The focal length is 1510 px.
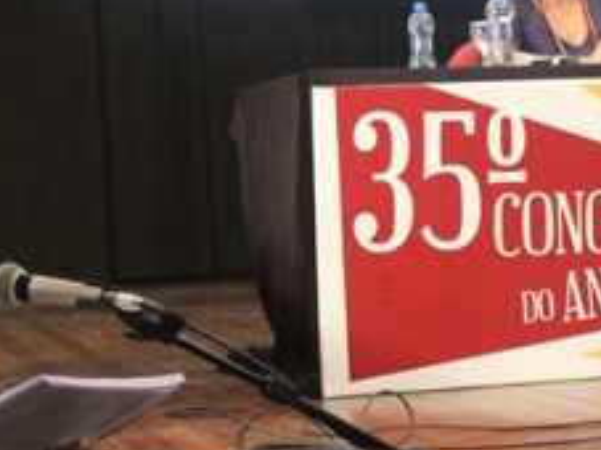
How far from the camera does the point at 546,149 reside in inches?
123

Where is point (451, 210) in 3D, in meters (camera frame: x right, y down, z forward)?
(0.30, -0.03, 3.06)

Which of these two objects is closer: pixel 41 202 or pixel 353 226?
pixel 353 226

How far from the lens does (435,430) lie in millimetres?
2584

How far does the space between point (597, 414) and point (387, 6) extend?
4404mm

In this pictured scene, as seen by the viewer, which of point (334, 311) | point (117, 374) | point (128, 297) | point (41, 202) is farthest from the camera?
point (41, 202)

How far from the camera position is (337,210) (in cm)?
299

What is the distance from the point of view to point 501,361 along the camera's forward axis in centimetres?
310

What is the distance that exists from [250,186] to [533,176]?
3.04 ft

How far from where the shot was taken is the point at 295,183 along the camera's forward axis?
122 inches

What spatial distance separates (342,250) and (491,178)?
1.13 ft

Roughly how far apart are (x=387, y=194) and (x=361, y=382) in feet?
1.24

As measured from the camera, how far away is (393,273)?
9.94 feet

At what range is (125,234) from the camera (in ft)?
21.8

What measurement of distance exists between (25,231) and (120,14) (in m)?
1.03

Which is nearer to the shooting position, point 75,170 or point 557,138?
point 557,138

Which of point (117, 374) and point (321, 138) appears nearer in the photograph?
point (321, 138)

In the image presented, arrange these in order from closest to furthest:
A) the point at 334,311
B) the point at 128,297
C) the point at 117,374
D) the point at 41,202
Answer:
the point at 128,297 → the point at 334,311 → the point at 117,374 → the point at 41,202

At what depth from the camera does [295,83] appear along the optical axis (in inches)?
123

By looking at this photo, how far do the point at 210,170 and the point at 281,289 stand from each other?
134 inches

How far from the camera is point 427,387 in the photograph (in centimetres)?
305

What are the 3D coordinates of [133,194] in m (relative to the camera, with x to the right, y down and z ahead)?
(-0.74, -0.13, 6.65)

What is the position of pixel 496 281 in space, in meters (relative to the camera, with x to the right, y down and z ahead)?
(0.40, 0.12, 3.09)
